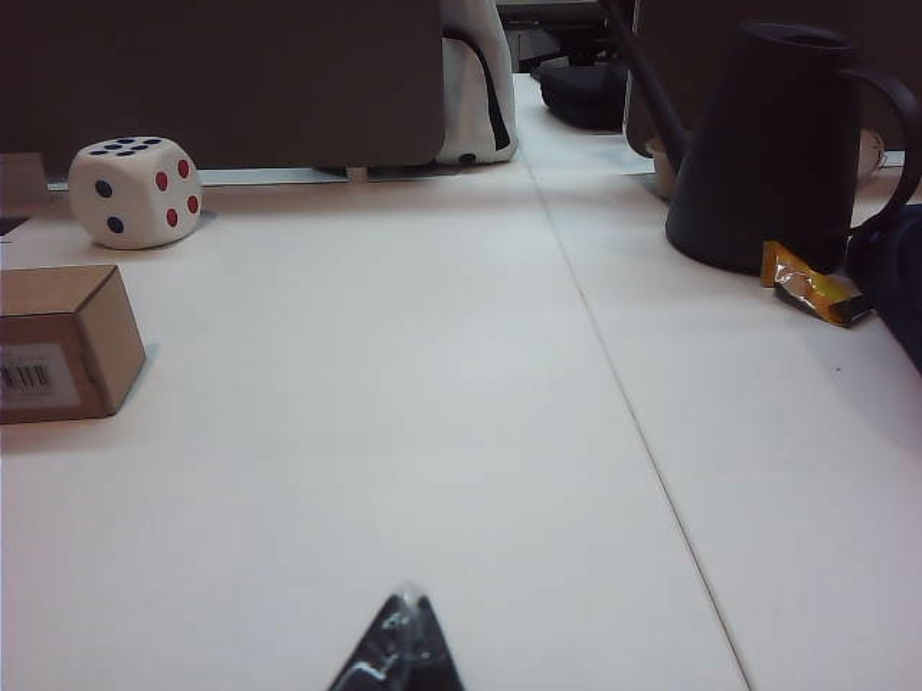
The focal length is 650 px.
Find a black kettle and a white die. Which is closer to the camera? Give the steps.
Black kettle: pixel (767, 164), depth: about 48.9 cm
White die: pixel (136, 187), depth: about 55.2 cm
Depths: 48.9 < 55.2
Closer to the camera: black kettle
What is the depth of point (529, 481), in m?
0.323
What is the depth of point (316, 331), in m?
0.453
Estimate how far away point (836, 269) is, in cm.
51.9
